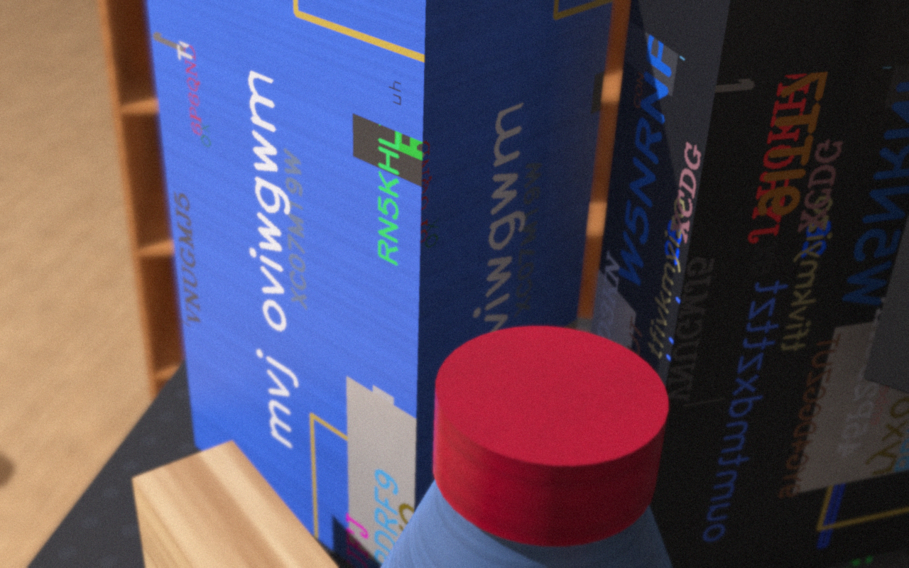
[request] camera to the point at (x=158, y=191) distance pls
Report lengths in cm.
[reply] About 134.7 cm
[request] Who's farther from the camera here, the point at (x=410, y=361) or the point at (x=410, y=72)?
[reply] The point at (x=410, y=361)
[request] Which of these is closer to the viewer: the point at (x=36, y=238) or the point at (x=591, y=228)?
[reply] The point at (x=591, y=228)
